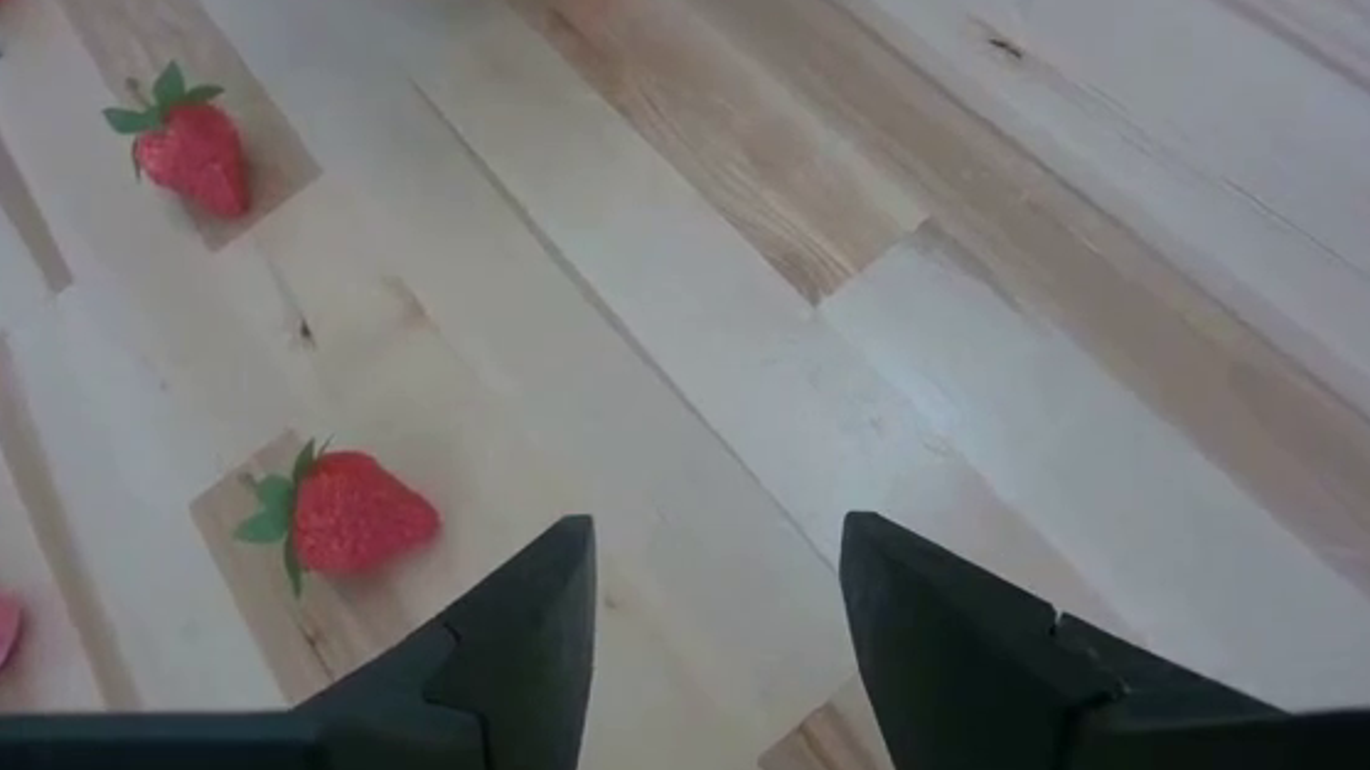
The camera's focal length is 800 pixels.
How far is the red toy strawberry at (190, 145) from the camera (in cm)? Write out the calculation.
Actual span ~ 3.1 cm
Endpoints: (145, 172), (230, 122)
Span in the image = sqrt((230 - 145)**2 + (172 - 122)**2) = 99 px
Depth = focal length * actual span / span in the image = 800 * 3.1 / 99 = 25.1 cm
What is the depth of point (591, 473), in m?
0.218
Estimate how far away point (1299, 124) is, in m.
0.220
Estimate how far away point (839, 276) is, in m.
0.226
